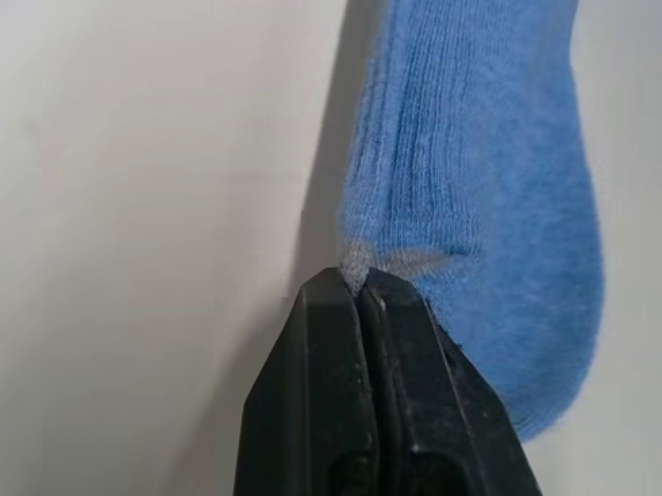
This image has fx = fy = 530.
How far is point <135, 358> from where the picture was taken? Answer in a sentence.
Point <135, 358> sits about 9.7 centimetres away.
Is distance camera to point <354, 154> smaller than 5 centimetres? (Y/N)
N
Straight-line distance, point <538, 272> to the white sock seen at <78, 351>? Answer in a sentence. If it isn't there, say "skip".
skip
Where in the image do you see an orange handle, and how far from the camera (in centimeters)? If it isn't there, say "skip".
skip
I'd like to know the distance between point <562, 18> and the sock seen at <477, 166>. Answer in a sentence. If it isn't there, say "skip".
I'd say 7.2 centimetres.
